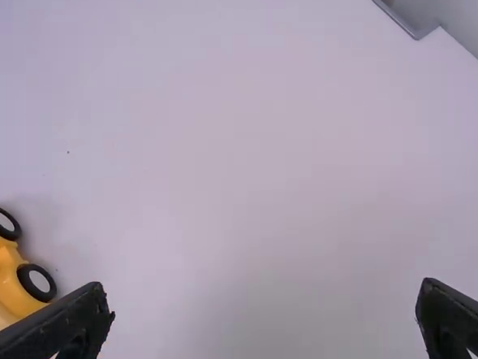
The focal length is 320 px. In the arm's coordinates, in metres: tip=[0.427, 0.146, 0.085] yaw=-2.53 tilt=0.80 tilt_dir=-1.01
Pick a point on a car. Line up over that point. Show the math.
Car: at (19, 285)
Spot straight below the gripper: (254, 297)
Gap right in the picture ≈ -0.135 m
Gap up in the picture ≈ 0.007 m
Picture right, in the arm's axes = (cos(yaw), sin(yaw)) = (cos(-2.53), sin(-2.53)) = (-0.819, -0.574)
Picture up, in the arm's axes = (-sin(yaw), cos(yaw)) = (0.574, -0.819)
Move = gap right × picture right + gap up × picture up = -0.135 × (-0.819, -0.574) + 0.007 × (0.574, -0.819) = (0.115, 0.072) m
Goal = tip + move = (0.427, 0.146) + (0.115, 0.072) = (0.542, 0.218) m
Length of the move = √(0.115² + 0.072²) = 0.136 m
Lined up before moving (within 0.02 m)? 0.136 ≥ 0.02, so no
